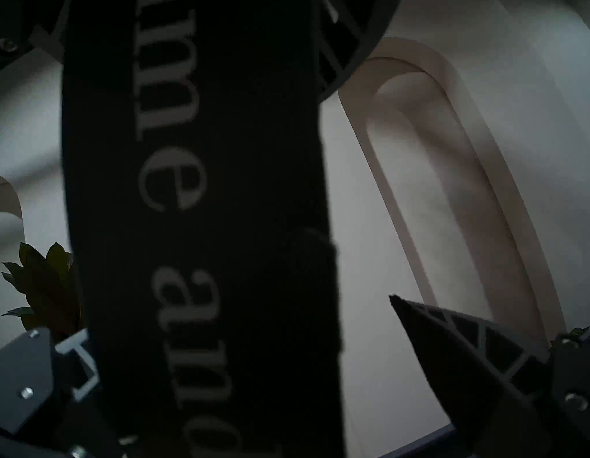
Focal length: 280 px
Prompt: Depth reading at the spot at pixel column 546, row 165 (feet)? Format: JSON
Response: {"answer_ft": 4.7}

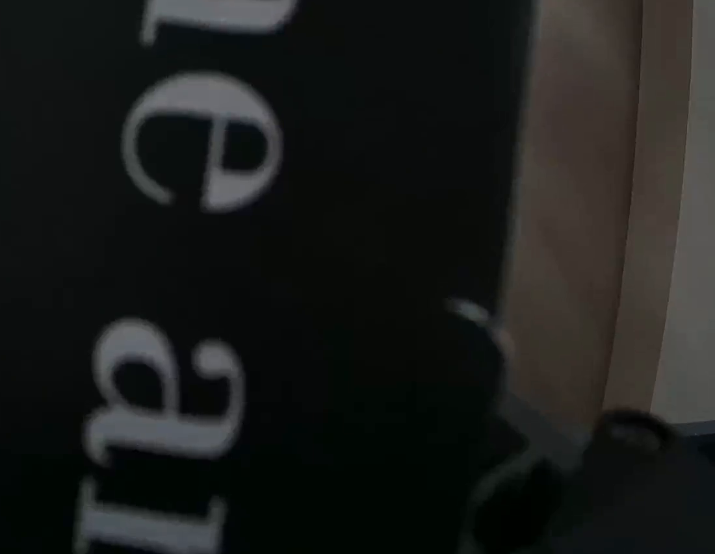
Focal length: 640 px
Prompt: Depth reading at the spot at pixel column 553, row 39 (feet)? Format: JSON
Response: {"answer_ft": 5.0}

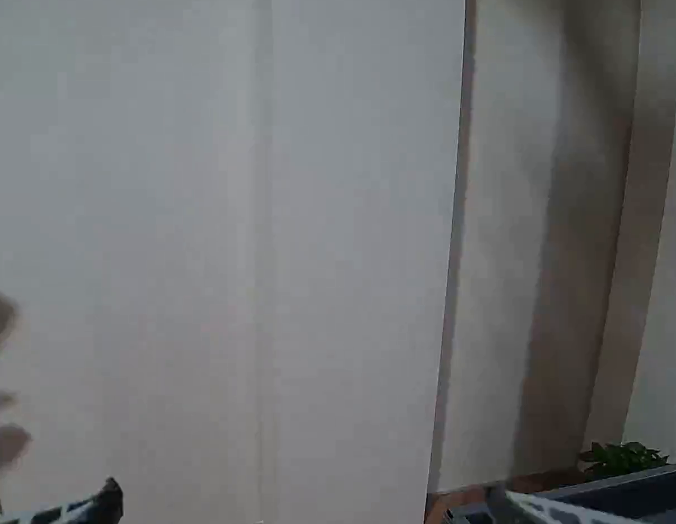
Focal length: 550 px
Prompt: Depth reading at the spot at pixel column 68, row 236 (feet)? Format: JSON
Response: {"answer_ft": 4.5}

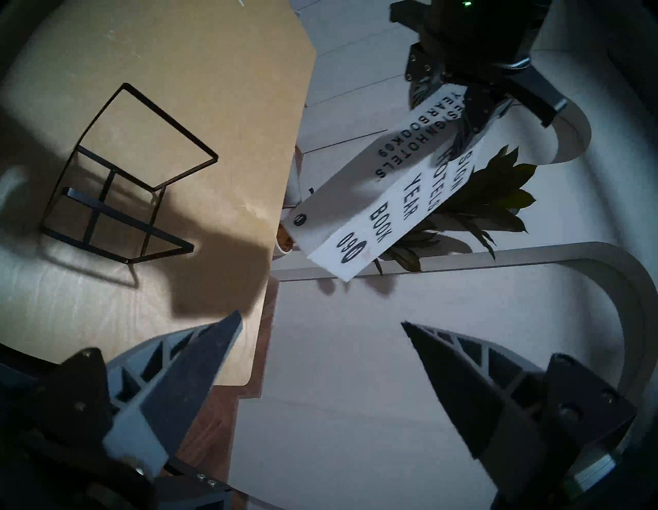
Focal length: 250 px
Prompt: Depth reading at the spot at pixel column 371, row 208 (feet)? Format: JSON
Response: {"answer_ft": 0.7}

